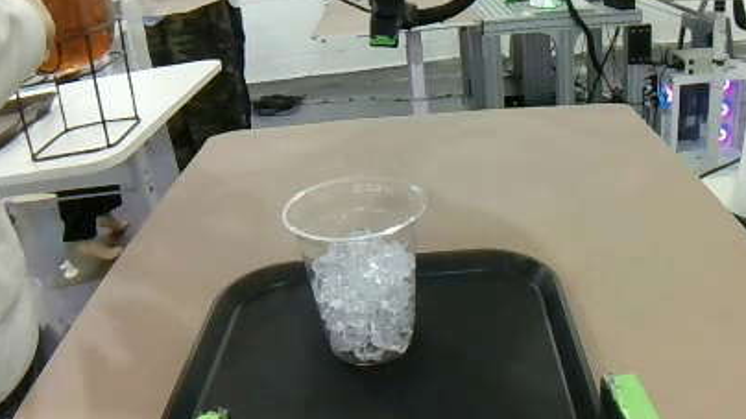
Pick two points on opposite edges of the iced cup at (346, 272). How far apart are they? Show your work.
Physical size ≈ 12.2 cm
Edges: (339, 357), (356, 177)
Apparent size = √((356 - 339)² + (357 - 177)²) = 181 px
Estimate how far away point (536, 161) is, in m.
0.727
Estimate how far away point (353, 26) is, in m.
2.303
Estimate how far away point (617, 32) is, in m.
2.376
